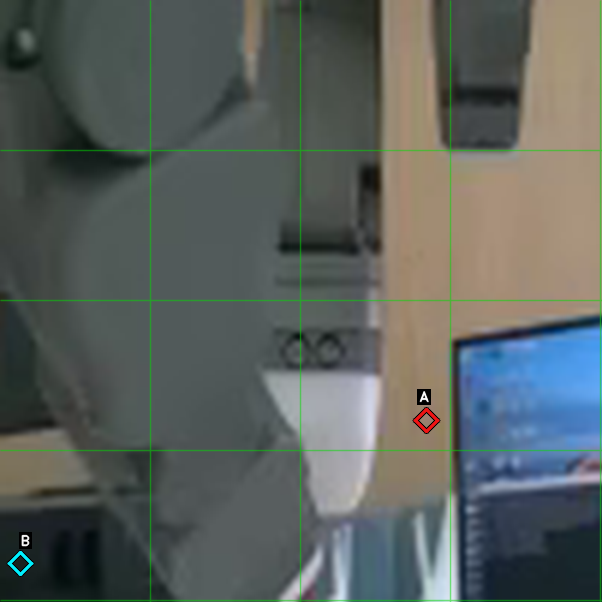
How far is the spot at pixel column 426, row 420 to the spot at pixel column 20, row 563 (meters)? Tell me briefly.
Somewhere around 1.71 m.

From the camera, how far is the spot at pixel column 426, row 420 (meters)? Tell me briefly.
About 2.72 m.

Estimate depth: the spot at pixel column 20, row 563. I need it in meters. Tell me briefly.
Estimated at 1.21 m.

